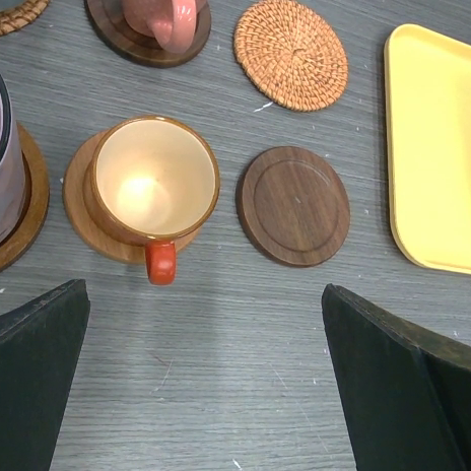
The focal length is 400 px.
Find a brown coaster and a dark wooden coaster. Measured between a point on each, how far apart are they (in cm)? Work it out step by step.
Brown coaster: at (134, 46), depth ≈ 26.8 cm
Dark wooden coaster: at (292, 198), depth ≈ 28.5 cm
Difference in the image plane ≈ 15.0 cm
Depth difference = 28.5 - 26.8 = 1.7 cm
Distance = √(difference in the image plane² + depth difference²) = √(15.0² + 1.7²) = 15.1 cm
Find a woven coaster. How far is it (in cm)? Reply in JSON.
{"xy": [289, 51], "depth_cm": 31.1}
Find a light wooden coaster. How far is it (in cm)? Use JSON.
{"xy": [119, 251], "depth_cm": 23.7}
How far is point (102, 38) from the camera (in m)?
0.266
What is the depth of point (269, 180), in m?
0.281
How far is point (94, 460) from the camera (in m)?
0.217
